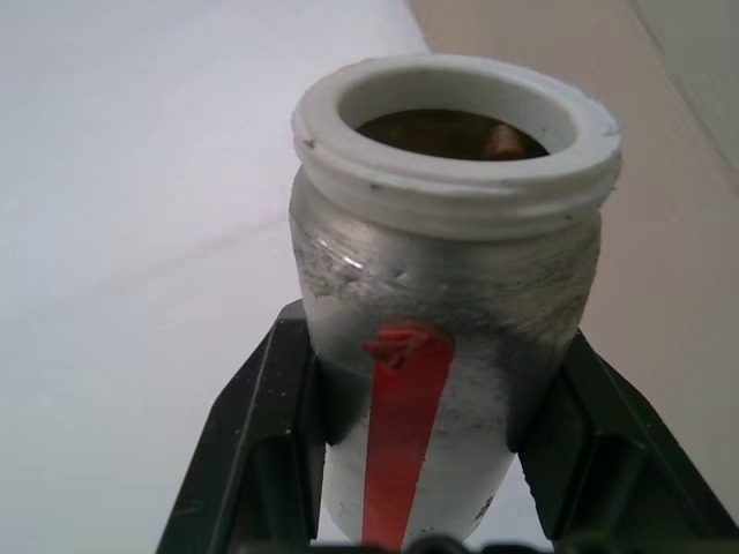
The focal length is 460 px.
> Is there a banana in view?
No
> What's the depth to the uncapped jar located at (443, 289)?
Roughly 5.5 centimetres
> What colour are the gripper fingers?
Black
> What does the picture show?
A black gripper holds a scuffed silver and white open-topped container with a red stripe, against a pale background.
